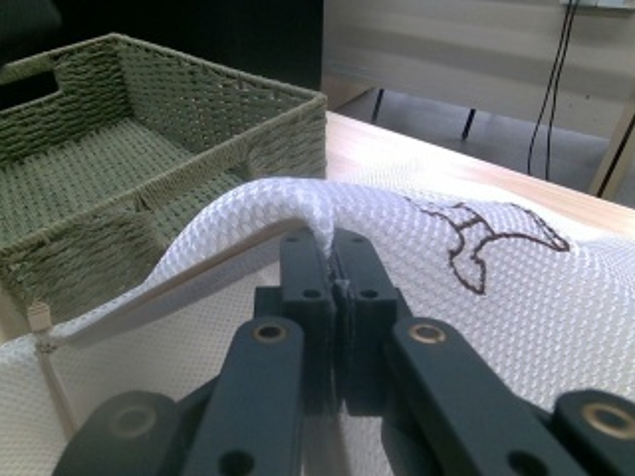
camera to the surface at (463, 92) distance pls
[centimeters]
About 143.4 centimeters from the camera.
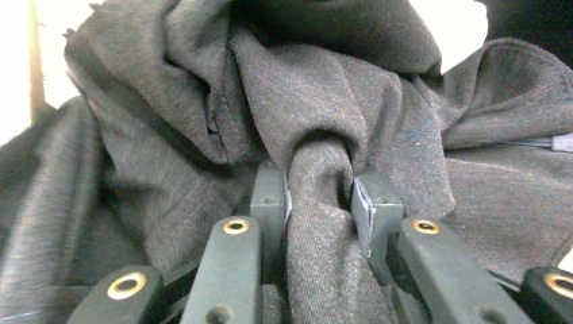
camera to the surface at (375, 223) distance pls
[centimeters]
About 7.6 centimeters from the camera.
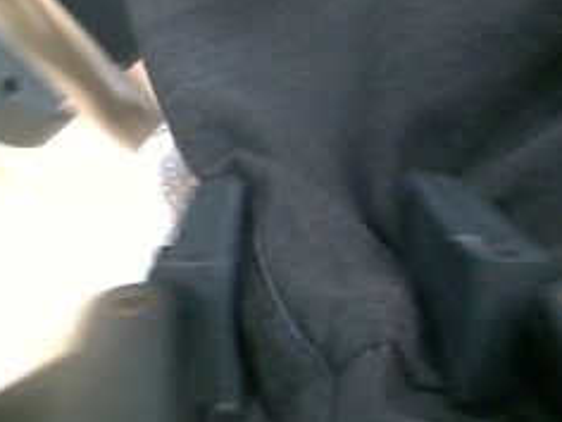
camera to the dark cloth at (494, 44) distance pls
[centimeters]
About 8.7 centimeters from the camera.
